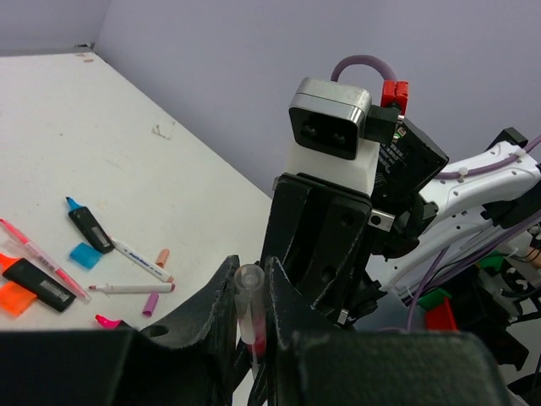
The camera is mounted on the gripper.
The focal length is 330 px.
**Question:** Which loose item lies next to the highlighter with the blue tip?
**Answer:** A blue cap lies next to the highlighter with the blue tip.

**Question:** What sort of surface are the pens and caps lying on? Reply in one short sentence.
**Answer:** They are lying on a white tabletop with a few marks on it.

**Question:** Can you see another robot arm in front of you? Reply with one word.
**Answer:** Yes

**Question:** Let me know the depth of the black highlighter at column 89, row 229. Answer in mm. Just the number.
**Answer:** 444

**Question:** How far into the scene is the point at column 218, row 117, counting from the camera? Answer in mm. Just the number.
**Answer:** 821

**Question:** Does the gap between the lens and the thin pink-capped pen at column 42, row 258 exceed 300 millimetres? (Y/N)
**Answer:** Y

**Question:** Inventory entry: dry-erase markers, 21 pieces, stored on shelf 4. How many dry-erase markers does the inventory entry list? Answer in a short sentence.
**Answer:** The entry lists 21 dry-erase markers.

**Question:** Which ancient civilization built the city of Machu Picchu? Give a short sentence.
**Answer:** The Inca civilization built Machu Picchu.

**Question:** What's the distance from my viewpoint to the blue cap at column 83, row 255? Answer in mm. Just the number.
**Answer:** 418

